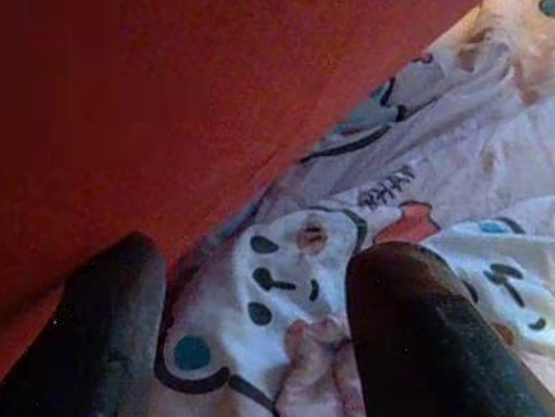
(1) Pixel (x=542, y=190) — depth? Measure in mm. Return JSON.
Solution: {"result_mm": 553}
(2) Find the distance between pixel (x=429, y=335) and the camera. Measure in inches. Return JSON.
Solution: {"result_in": 2.8}
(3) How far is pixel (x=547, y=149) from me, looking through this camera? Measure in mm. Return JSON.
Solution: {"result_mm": 577}
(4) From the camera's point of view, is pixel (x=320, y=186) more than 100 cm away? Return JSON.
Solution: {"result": false}
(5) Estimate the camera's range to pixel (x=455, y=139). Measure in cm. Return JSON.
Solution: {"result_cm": 55.5}
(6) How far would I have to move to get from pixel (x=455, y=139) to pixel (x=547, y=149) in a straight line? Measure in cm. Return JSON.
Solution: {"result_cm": 9.5}
